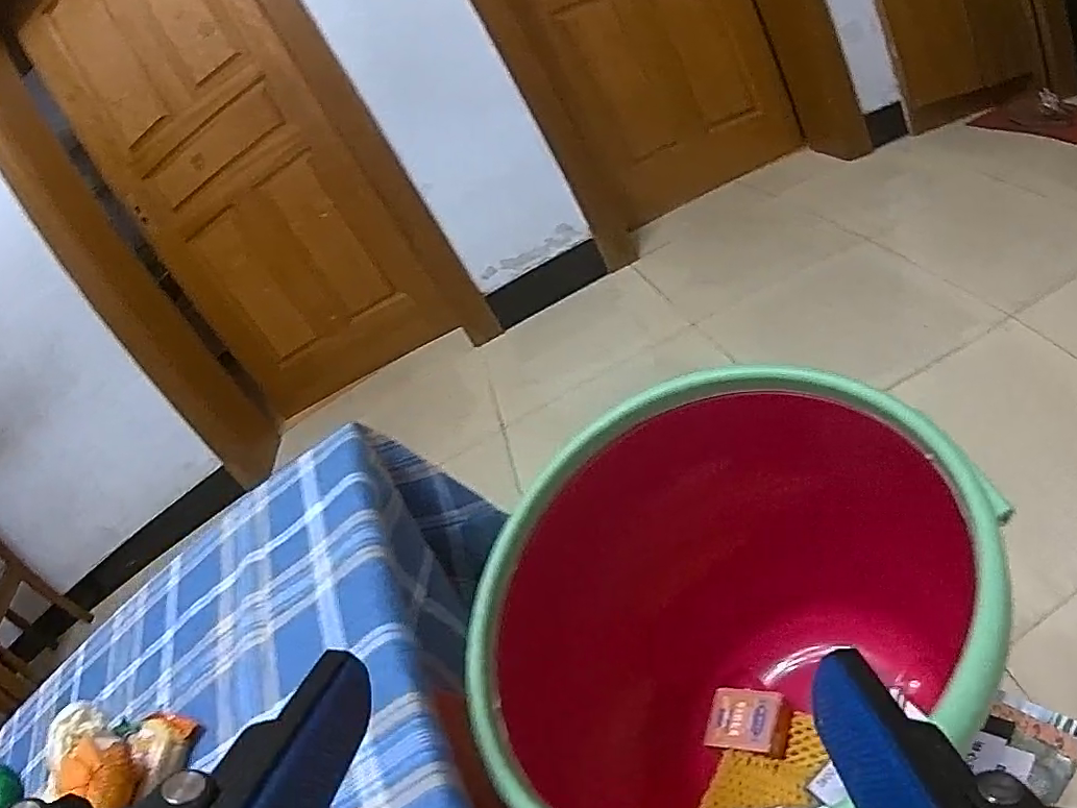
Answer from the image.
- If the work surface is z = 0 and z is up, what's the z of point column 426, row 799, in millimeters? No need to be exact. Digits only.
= 0
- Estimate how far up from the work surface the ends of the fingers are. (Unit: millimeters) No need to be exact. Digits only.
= 77
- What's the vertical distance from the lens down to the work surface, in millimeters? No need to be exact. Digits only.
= 180
